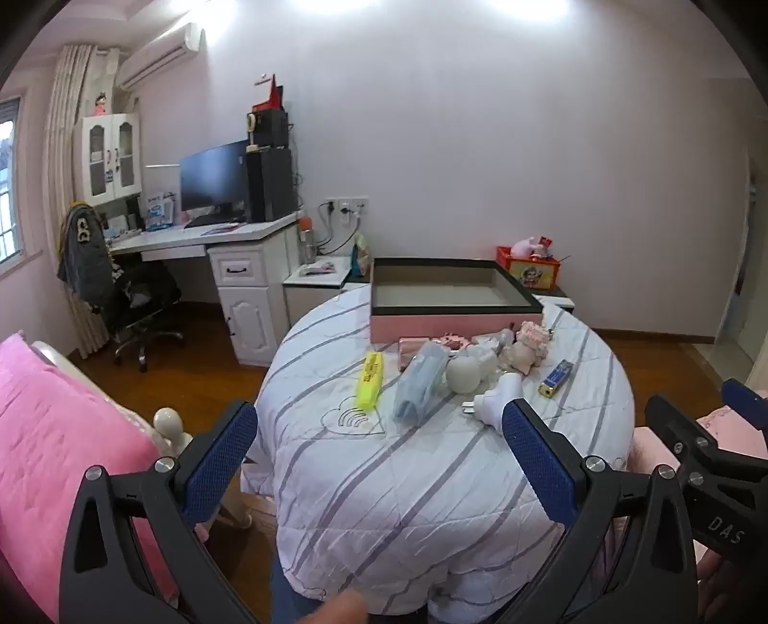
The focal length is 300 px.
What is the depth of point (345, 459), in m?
0.264
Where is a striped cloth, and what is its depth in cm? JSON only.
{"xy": [430, 514], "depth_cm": 21.2}
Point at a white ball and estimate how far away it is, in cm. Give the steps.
Location: (462, 371)
Edges: (461, 356), (464, 393)
Size in pixels = sqrt((464 - 461)^2 + (393 - 356)^2) = 37 px
True size: about 4.5 cm
Depth = focal length * true size / size in pixels = 300 * 4.5 / 37 = 36.5 cm
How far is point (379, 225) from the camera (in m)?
1.600
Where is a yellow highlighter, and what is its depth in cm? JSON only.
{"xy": [369, 384], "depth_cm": 34.2}
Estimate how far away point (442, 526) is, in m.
0.203
